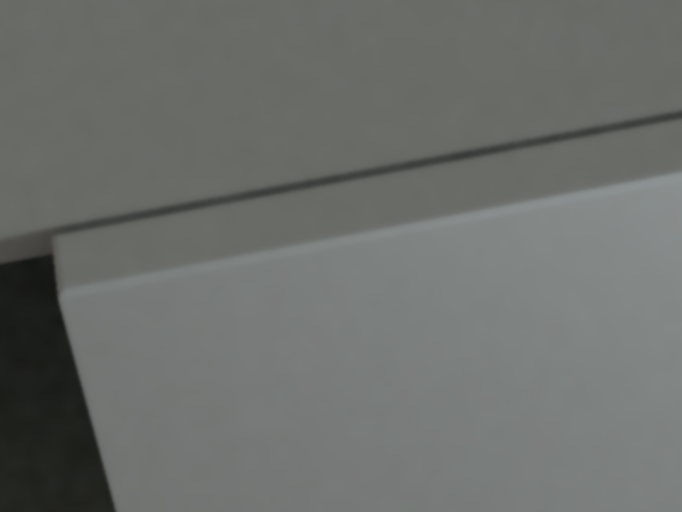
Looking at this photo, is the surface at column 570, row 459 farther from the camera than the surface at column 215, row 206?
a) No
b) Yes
b) Yes
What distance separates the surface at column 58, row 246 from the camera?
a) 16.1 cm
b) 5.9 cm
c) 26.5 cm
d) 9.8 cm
c) 26.5 cm
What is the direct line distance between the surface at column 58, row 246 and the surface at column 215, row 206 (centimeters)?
2.5 cm
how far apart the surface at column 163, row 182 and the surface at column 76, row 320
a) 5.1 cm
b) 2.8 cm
b) 2.8 cm
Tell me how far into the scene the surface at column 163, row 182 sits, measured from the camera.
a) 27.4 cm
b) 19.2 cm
a) 27.4 cm
